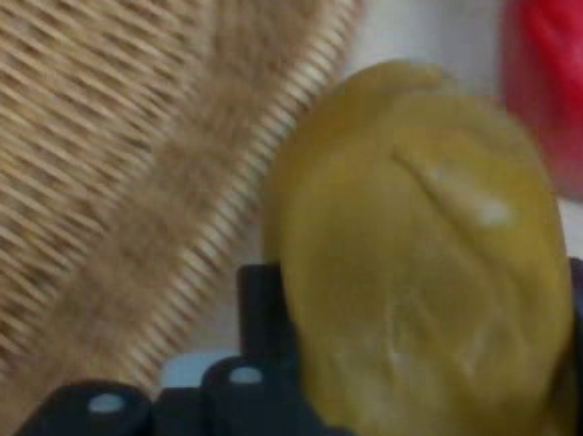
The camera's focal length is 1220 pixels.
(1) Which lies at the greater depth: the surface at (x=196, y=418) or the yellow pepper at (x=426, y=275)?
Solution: yellow pepper at (x=426, y=275)
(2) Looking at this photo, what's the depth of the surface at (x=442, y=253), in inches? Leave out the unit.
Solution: 6.7
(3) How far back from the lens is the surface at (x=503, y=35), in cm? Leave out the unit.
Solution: 29.4
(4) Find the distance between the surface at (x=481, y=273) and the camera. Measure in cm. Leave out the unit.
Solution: 16.9
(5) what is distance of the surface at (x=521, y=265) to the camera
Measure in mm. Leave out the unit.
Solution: 170
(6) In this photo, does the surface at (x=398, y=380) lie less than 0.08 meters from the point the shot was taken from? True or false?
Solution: False
